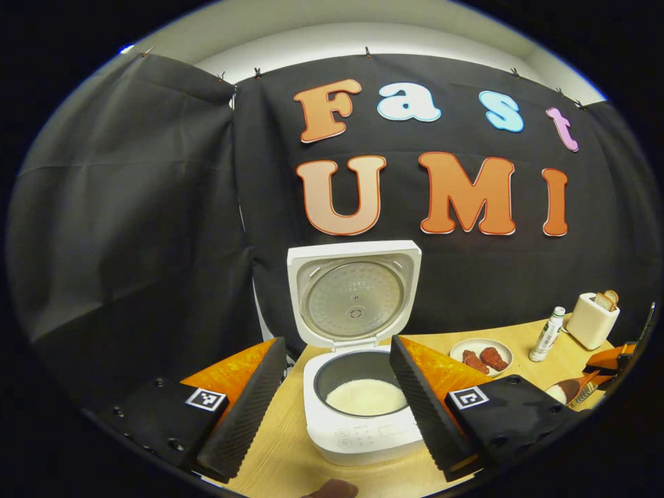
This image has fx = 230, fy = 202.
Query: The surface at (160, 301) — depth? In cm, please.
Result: 49.1 centimetres.
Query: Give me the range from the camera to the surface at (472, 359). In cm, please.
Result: The camera is 45.9 centimetres from the surface at (472, 359).
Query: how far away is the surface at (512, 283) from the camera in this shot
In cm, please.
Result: Looks like 60.4 centimetres.
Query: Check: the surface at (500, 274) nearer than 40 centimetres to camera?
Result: no
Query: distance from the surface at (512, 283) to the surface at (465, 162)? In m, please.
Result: It comes to 0.521 metres.
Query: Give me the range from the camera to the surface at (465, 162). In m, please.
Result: The depth is 0.572 metres.
